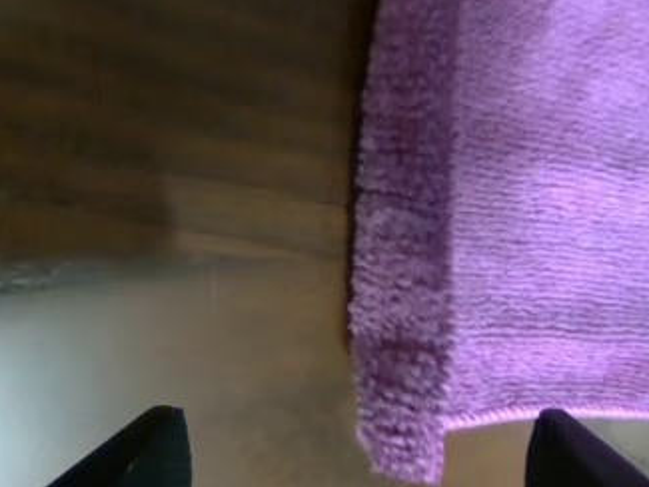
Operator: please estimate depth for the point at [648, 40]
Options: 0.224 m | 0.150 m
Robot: 0.150 m
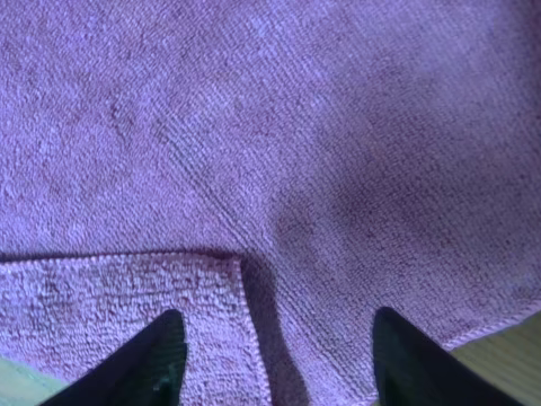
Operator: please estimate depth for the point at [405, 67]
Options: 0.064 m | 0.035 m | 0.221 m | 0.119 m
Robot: 0.119 m
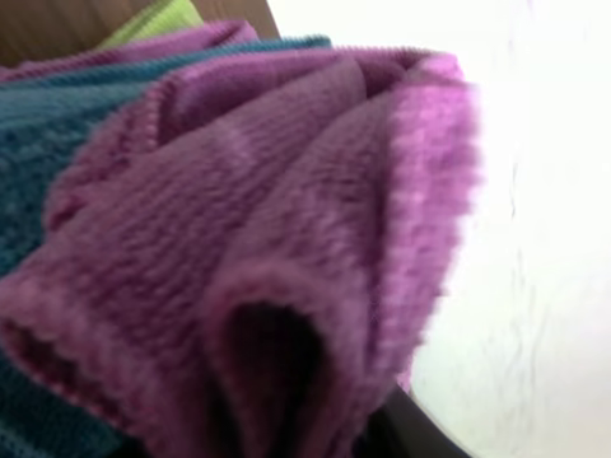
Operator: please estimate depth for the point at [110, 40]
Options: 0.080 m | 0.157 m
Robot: 0.157 m
